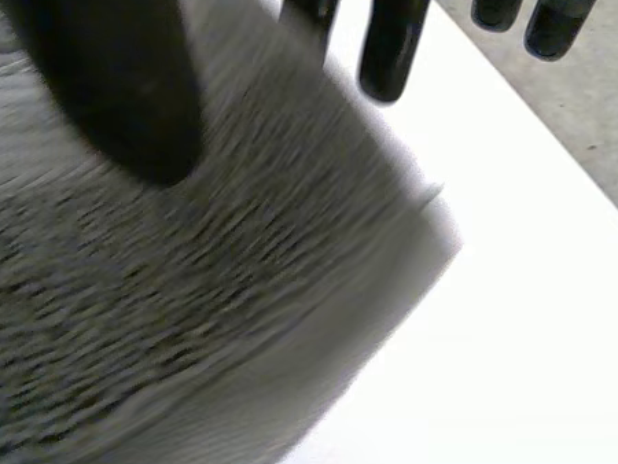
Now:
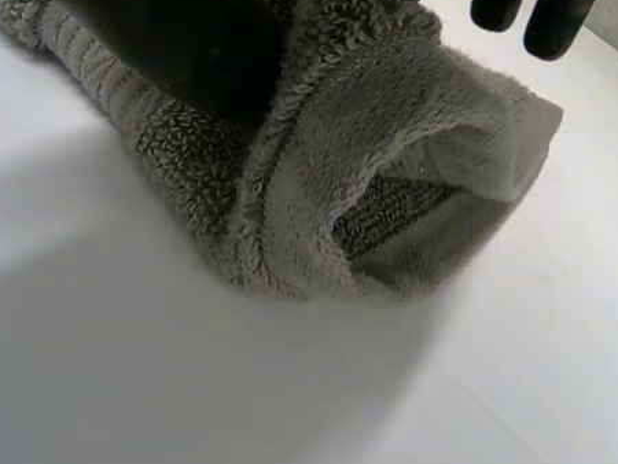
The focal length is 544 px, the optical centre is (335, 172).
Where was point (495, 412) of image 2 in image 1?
out of view
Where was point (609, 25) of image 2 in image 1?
[572, 130]
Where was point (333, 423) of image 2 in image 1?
out of view
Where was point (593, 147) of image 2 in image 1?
[516, 291]
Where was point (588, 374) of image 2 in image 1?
out of view
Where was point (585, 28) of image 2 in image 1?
[545, 129]
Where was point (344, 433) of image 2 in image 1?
out of view
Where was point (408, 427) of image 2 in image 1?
out of view
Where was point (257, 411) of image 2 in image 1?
out of view
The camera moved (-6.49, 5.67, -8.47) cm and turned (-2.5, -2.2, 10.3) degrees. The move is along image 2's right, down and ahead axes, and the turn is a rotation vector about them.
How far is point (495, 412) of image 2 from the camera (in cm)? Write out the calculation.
In image 1: out of view, so can't triangulate
Depth ≈ 24.4 cm
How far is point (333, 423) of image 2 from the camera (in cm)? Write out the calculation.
In image 1: out of view, so can't triangulate
Depth ≈ 21.2 cm
